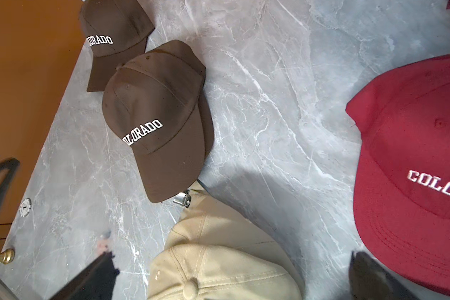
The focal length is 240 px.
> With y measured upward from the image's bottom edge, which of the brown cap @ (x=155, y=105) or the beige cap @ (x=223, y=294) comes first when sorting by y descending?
The brown cap.
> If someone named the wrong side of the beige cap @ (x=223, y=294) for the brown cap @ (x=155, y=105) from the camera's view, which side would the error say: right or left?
Right.
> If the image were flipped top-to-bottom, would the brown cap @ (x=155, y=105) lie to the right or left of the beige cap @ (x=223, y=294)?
Left.
